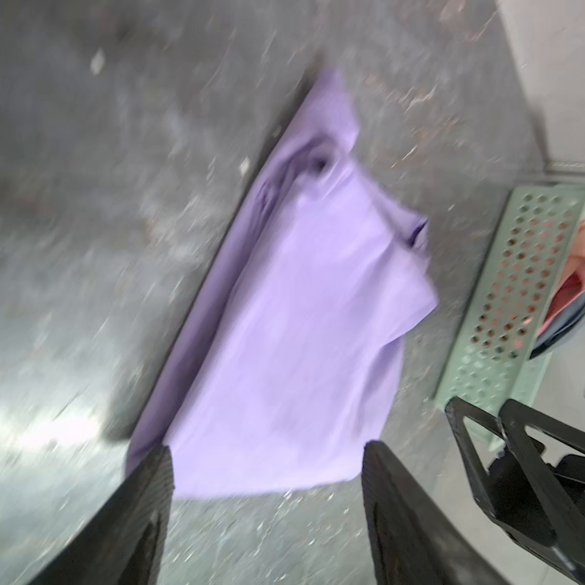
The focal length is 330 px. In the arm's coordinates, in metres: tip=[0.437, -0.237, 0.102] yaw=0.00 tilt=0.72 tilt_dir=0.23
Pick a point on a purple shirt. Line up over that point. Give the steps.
Purple shirt: pixel (270, 400)
Spot straight below the gripper: (146, 345)
Gap right in the picture ~ 0.052 m
Gap up in the picture ~ -0.038 m
Picture right, in the arm's axes = (cos(yaw), sin(yaw)) = (cos(0.00), sin(0.00)) = (1.000, 0.000)
Picture up, in the arm's axes = (-sin(yaw), cos(yaw)) = (0.000, 1.000)
Move = gap right * picture right + gap up * picture up = 0.052 * (1.000, 0.000) + (-0.038) * (0.000, 1.000) = (0.052, -0.038) m
New position = tip + move = (0.437, -0.237) + (0.052, -0.038) = (0.489, -0.275) m
Length of the move = sqrt(0.052**2 + (-0.038)**2) = 0.064 m
Lined up already (within 0.02 m)? 0.064 >= 0.02, so no
